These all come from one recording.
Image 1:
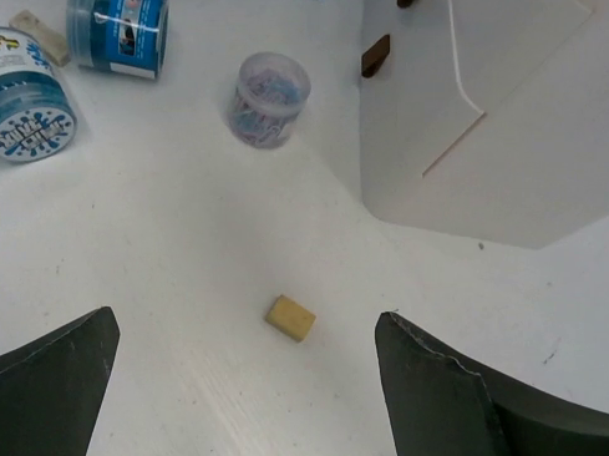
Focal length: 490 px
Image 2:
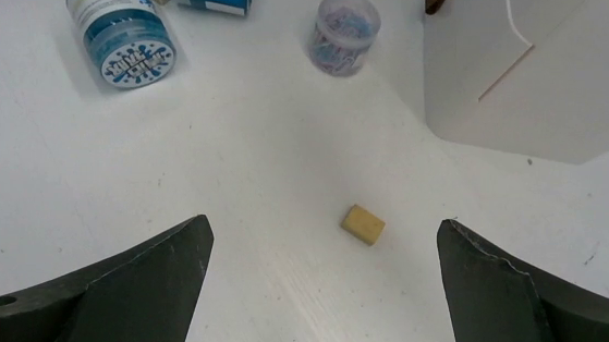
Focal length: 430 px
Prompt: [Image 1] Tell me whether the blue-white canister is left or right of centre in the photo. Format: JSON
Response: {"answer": "left"}

